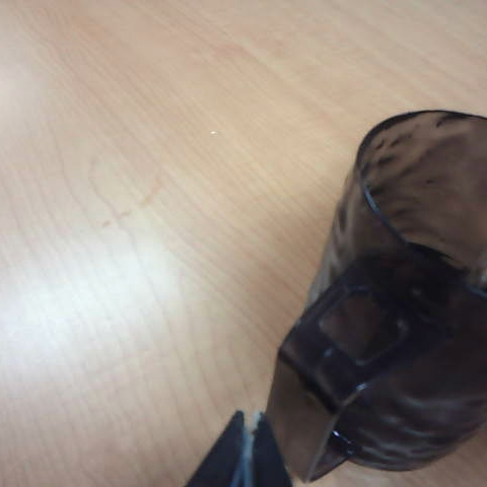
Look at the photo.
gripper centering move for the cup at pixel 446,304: right: 0.041 m / up: 0.022 m
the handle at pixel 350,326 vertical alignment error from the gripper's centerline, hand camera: up: 0.018 m
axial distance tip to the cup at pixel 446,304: 0.013 m
